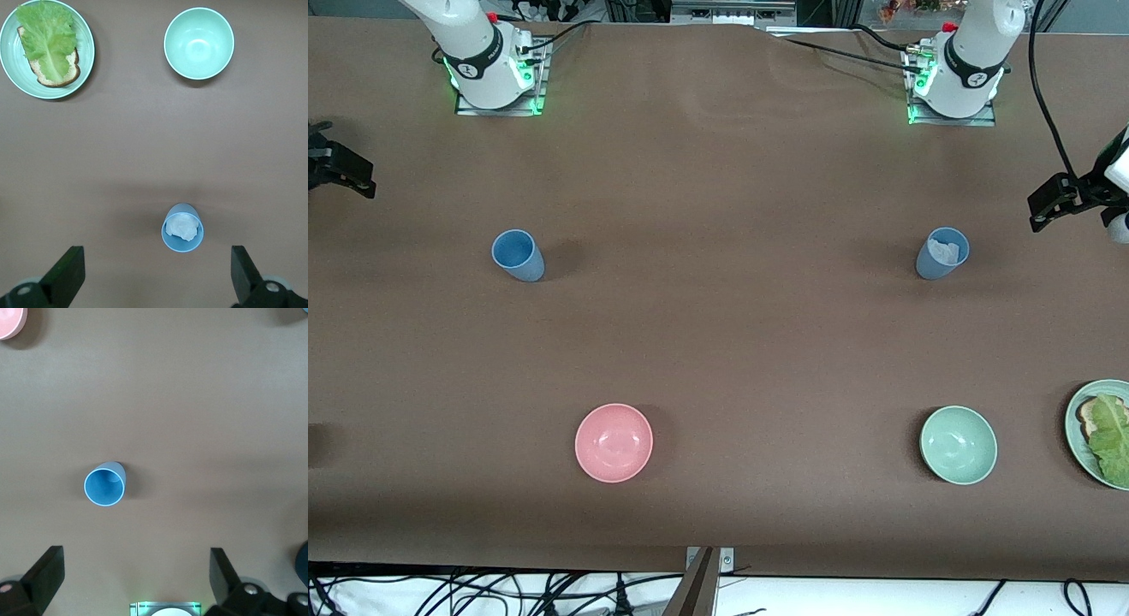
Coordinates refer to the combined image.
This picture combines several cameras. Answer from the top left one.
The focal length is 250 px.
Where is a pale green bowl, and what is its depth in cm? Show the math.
Pixel: (198, 43)
Endpoints: (164, 43), (234, 43)
Size in pixels = 234 − 164 = 70 px
Real size ≈ 13.7 cm
Distance = focal length × real size / size in pixels = 250 × 13.7 / 70 = 48.9 cm
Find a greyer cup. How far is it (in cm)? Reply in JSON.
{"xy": [184, 228], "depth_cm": 51.3}
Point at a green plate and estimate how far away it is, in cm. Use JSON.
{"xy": [12, 71], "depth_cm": 52.8}
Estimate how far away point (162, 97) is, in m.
0.542
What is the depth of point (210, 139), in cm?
55.0
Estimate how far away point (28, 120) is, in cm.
55.4
